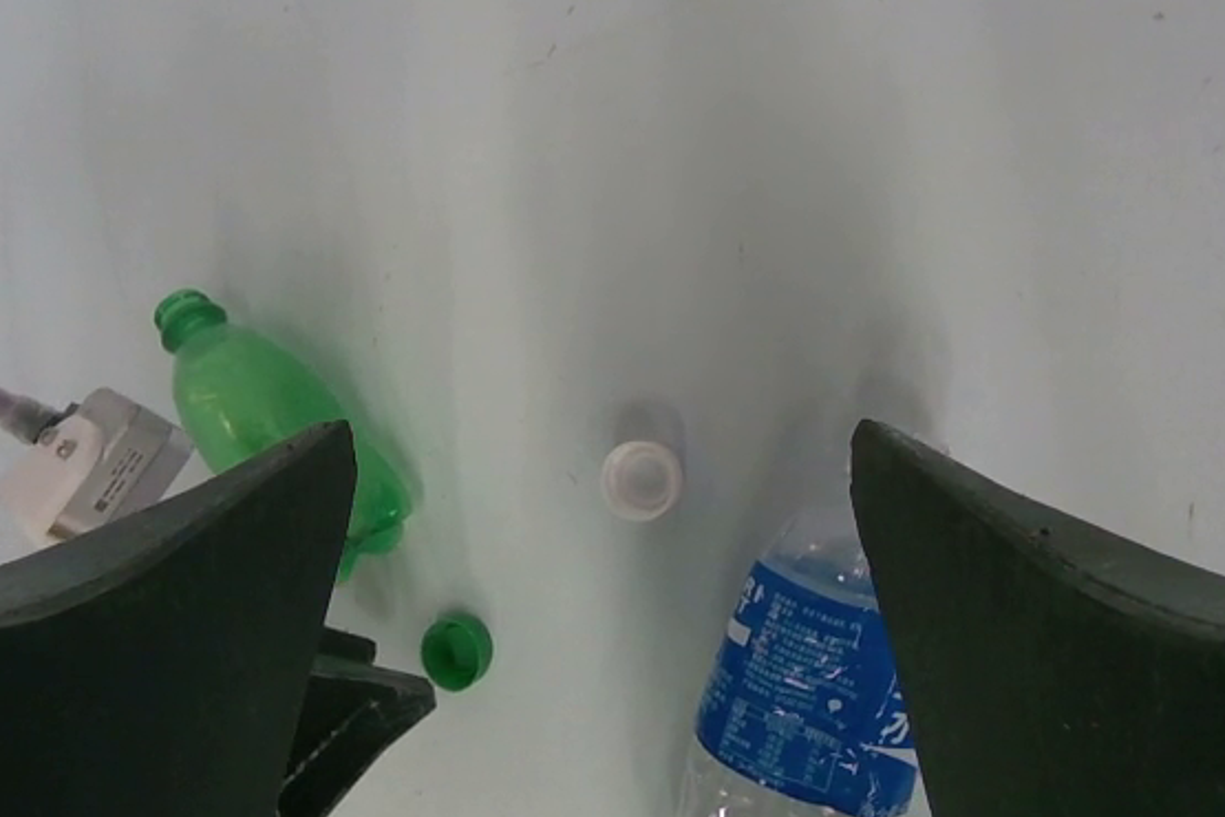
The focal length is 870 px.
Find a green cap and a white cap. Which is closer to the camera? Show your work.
Green cap: pixel (455, 652), depth ≈ 37.7 cm
White cap: pixel (643, 475), depth ≈ 34.1 cm
Depths: 34.1 < 37.7
Closer: white cap
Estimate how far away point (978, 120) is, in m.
0.31
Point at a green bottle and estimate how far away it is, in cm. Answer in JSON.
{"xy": [246, 394], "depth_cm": 37.2}
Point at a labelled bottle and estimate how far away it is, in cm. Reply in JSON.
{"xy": [800, 773], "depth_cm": 26.8}
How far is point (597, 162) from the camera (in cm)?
36.8
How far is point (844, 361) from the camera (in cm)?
32.2
